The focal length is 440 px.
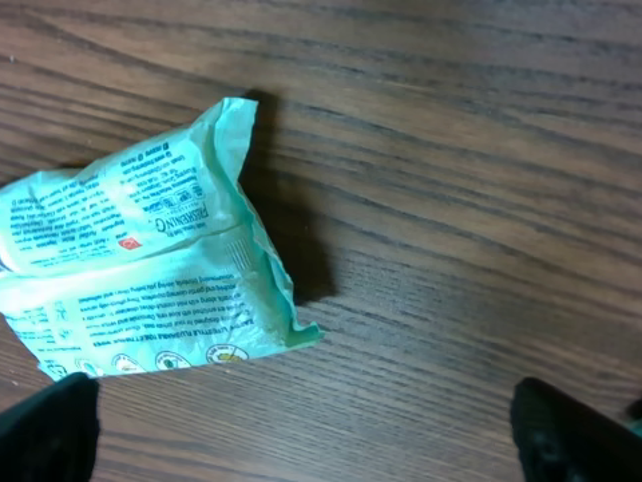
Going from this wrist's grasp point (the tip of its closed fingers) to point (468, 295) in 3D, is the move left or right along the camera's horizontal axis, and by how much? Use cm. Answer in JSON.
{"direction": "right", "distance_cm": 4.9}

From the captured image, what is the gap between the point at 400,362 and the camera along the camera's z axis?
0.507ft

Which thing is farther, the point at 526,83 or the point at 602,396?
the point at 602,396

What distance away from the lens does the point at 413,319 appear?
14.6 cm

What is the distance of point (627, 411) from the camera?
0.146 m

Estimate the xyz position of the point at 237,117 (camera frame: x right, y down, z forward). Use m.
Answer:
(-0.021, -0.031, 0.108)

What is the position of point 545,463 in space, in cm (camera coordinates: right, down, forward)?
(4.3, 4.3, 8.4)

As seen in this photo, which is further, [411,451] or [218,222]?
[411,451]

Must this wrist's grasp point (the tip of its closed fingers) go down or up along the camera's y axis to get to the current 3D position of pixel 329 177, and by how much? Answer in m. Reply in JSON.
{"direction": "up", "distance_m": 0.054}

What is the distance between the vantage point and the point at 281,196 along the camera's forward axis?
137 millimetres

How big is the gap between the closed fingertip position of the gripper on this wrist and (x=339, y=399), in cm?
7.7

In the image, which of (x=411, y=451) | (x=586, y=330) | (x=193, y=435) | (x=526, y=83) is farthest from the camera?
(x=193, y=435)

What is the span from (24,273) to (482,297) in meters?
0.148

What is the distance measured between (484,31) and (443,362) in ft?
0.341

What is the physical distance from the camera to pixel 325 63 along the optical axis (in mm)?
119

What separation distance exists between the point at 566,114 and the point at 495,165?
2.1cm

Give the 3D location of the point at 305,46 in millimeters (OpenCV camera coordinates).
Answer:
(-4, -53, 118)

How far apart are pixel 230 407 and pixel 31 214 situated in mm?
105

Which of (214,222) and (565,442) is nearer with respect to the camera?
(565,442)

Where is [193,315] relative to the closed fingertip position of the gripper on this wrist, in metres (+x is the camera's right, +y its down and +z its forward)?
(-0.036, -0.012, 0.033)

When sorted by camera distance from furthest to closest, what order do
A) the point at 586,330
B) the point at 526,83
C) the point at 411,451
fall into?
the point at 411,451
the point at 586,330
the point at 526,83

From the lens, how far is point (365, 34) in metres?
0.114

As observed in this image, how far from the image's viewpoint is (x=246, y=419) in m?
0.181

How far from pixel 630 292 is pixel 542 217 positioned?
36 mm

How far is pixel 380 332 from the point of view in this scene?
0.151 meters

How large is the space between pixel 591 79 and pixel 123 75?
0.429ft

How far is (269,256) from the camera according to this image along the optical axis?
0.400ft
